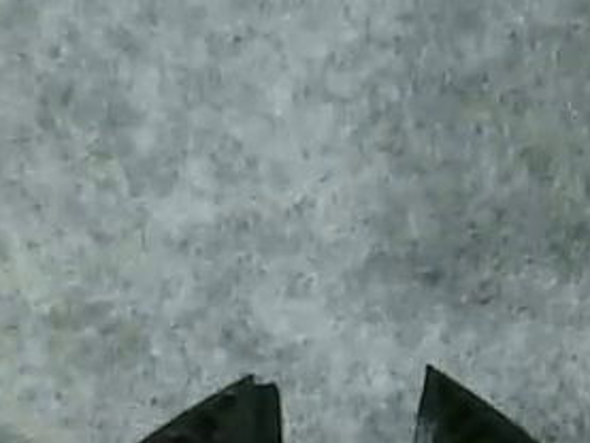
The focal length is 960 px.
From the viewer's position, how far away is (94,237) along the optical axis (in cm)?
14.8

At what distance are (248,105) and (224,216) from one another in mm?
17

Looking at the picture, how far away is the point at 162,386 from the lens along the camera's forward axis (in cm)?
15.2

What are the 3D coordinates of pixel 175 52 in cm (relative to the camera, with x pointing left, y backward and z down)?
(1.7, -14.2, -2.4)

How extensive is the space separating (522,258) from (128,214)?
60 millimetres

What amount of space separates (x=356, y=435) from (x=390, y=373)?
1.2cm

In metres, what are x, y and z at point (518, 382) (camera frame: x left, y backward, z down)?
(-0.035, -0.149, 0.025)

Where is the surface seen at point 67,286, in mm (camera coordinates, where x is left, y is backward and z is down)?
(35, -150, 10)

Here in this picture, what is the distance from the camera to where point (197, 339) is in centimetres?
15.1

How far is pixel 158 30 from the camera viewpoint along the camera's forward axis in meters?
0.141

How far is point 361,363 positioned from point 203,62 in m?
0.051

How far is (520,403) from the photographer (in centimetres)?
14.9

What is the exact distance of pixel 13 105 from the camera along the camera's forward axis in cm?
14.5

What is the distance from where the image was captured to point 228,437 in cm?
11.8

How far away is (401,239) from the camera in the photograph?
5.71 inches

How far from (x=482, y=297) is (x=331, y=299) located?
0.076ft

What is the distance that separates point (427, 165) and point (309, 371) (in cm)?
3.7

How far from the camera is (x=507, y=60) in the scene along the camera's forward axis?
139 mm
